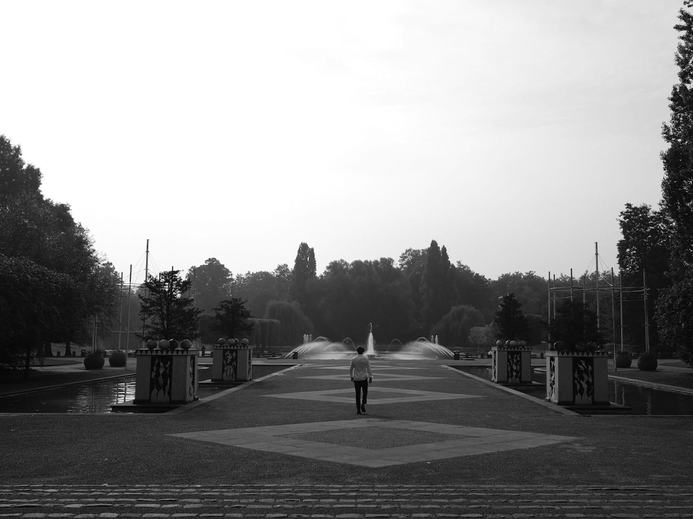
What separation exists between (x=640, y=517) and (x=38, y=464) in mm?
6733

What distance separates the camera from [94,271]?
46204mm

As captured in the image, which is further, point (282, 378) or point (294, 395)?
point (282, 378)

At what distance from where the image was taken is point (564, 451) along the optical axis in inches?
369

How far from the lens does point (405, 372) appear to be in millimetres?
30625

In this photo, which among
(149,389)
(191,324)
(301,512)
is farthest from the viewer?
(191,324)

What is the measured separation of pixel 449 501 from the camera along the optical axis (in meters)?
6.45

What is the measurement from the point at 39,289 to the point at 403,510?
2273cm

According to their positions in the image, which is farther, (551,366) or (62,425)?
(551,366)

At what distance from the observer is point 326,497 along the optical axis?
6.64m

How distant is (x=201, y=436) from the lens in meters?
11.1

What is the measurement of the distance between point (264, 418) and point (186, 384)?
3925 mm

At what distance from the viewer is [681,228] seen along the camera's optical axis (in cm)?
2847

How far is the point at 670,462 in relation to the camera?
333 inches

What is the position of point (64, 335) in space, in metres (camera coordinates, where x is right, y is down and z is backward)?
(-11.59, 3.15, -29.33)

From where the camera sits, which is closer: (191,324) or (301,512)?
(301,512)

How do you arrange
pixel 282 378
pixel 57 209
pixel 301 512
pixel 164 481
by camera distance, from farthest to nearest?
pixel 57 209 → pixel 282 378 → pixel 164 481 → pixel 301 512

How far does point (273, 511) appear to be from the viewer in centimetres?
609

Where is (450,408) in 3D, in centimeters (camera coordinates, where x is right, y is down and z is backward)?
(233, 335, -1551)

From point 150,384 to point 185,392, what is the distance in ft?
2.85

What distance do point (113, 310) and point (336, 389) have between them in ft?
90.7

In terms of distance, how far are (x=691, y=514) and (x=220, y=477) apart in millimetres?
4712

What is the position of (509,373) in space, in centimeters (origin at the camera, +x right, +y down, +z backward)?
(577, 403, -2432)
